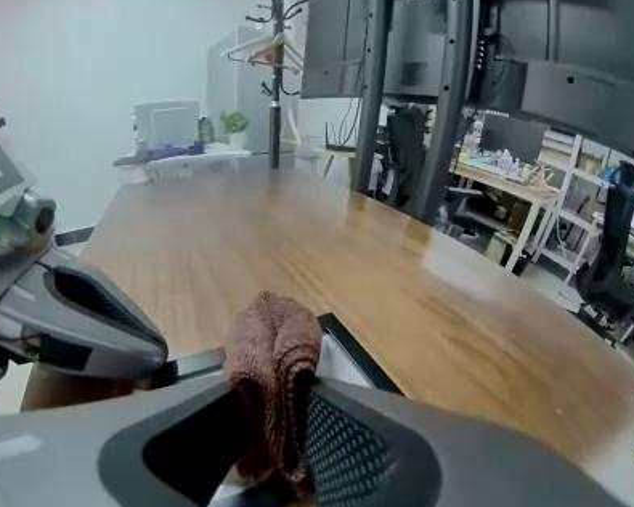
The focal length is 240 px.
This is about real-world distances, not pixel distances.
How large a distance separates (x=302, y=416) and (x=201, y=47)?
2.343 m

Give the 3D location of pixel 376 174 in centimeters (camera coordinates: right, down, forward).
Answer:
(75.9, -99.3, 299.3)

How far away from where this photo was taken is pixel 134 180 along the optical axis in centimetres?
78.6

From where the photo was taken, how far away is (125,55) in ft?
3.783

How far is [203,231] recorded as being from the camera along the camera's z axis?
1.150 ft

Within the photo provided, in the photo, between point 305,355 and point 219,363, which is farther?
point 219,363

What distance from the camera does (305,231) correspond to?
388mm

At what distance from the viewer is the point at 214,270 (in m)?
0.267

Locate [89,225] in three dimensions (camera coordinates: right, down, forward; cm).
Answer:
(-187.8, -25.5, 147.7)

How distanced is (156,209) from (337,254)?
37.4 centimetres

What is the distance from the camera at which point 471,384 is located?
17.5 centimetres

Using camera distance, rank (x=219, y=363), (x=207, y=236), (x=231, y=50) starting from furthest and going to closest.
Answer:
(x=231, y=50) > (x=207, y=236) > (x=219, y=363)

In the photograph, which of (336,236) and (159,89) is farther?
(159,89)

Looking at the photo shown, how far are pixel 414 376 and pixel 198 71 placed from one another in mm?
2275

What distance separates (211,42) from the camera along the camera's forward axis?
145.6cm

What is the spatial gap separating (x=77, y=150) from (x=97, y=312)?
2154mm

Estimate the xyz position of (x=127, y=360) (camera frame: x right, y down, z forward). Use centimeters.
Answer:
(-10.6, 6.2, 10.5)

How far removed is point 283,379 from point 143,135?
1263mm

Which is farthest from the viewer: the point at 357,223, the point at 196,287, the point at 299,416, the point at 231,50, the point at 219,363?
the point at 231,50

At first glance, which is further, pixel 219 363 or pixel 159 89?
pixel 159 89

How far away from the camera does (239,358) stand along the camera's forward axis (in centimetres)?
9.5

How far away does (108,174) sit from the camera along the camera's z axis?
1441mm

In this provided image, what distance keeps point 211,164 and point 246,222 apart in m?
0.791
